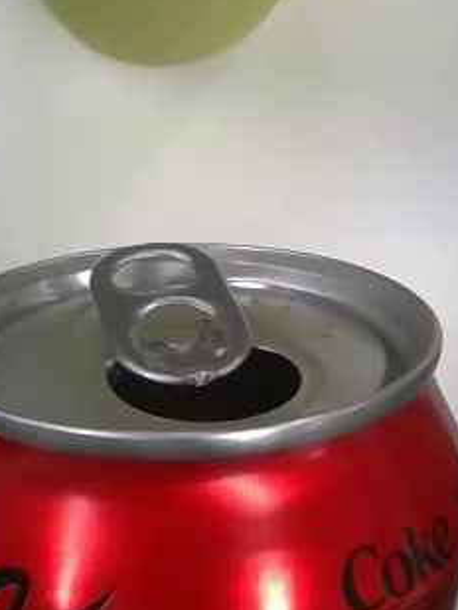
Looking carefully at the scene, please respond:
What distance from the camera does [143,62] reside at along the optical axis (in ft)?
1.481

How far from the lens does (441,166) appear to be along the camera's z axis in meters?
0.474

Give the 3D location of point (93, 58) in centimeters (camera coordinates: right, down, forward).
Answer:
(-7.8, -14.0, 45.3)

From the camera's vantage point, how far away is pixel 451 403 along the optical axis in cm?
47.8

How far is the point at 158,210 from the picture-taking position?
0.459 m

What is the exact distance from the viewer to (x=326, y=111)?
46.7cm

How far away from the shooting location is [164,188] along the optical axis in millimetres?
459

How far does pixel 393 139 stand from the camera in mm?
471

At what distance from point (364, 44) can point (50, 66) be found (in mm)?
182

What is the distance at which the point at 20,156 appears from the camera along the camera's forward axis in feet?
1.476

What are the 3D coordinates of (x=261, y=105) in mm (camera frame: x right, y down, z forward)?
(18, -115, 463)

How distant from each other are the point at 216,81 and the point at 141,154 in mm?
60

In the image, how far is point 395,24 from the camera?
1.541ft

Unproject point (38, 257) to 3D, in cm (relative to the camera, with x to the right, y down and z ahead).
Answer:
(-11.1, -2.7, 45.2)

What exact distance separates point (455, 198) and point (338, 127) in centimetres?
8.2
